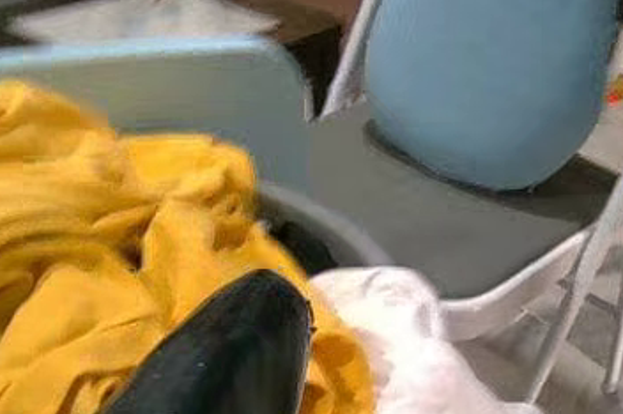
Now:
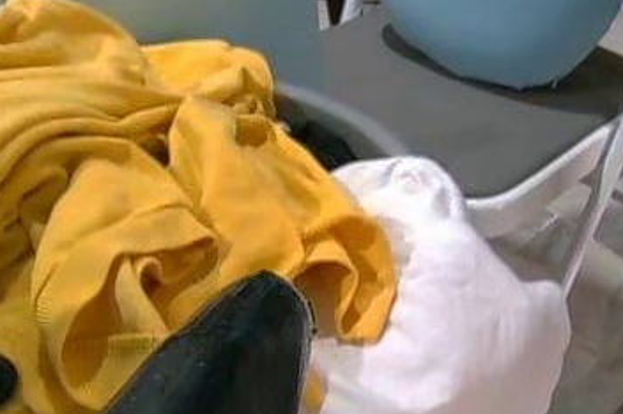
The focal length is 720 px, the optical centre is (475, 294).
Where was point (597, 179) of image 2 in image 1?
[571, 282]
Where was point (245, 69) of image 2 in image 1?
[228, 169]
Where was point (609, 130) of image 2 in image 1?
[584, 236]
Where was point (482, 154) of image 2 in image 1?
[459, 255]
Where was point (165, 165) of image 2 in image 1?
[137, 271]
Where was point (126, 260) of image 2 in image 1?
[87, 381]
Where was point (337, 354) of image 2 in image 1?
out of view
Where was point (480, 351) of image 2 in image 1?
out of view
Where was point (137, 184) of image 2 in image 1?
[105, 294]
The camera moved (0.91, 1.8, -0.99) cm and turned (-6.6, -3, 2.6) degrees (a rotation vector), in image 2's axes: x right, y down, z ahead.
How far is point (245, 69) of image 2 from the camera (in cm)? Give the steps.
Same point in image 1: (228, 169)
Lens distortion: small
With the camera's turn undone = (228, 169) rotated by (6.6, 3, -2.6) degrees = (256, 95)
Disparity in y = 95 - 69 = 26 px
Pixels from centre = 95 - 294 = -199 px
Depth = (focal length * move down - pixels from centre * move ahead) / disparity = (720 * 1.8 - (-199) * (-0.99)) / 26 = (1296 - 197.01) / 26 = 1098.99 / 26 = 42.3 cm
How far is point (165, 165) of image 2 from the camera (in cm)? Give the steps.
Same point in image 1: (137, 271)
Lens distortion: small
With the camera's turn undone = (137, 271) rotated by (6.6, 3, -2.6) degrees = (177, 203)
Disparity in y = 203 - 165 = 38 px
Pixels from centre = 203 - 294 = -91 px
Depth = (focal length * move down - pixels from centre * move ahead) / disparity = (720 * 1.8 - (-91) * (-0.99)) / 38 = (1296 - 90.09) / 38 = 1205.91 / 38 = 31.7 cm
